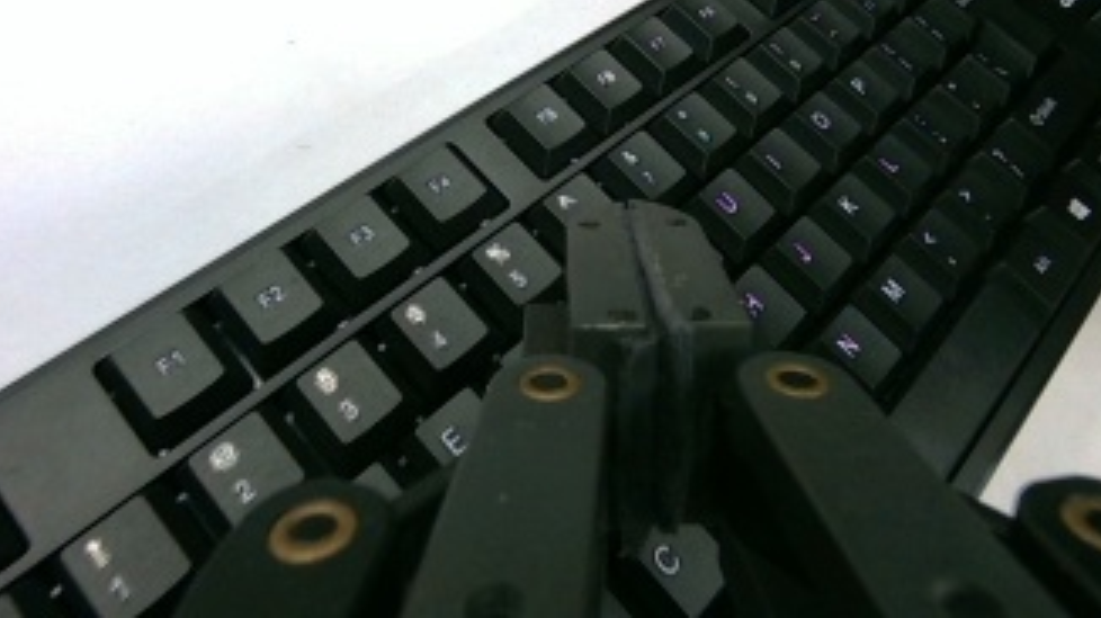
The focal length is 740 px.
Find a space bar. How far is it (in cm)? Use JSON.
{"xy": [954, 396], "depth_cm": 14.7}
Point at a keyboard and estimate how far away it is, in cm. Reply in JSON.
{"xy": [906, 99], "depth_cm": 18.9}
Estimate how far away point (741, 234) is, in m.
0.154
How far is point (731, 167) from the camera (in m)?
0.170
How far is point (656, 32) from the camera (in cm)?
17.8
